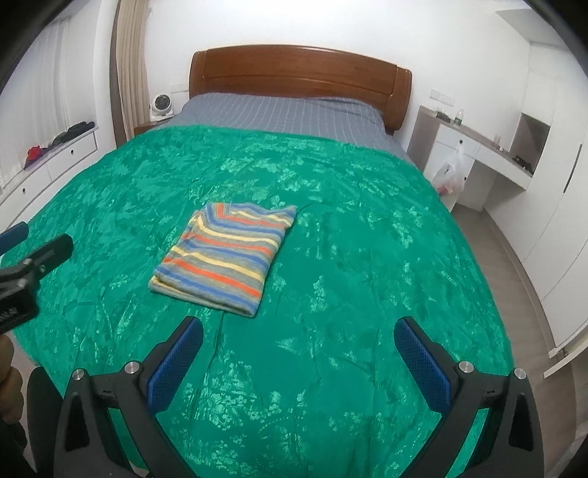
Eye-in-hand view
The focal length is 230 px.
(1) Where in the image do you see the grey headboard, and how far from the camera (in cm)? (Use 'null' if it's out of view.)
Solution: null
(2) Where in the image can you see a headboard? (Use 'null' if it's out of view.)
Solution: column 294, row 74
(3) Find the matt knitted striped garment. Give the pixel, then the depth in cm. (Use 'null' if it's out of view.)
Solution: column 224, row 254, 39.1 centimetres
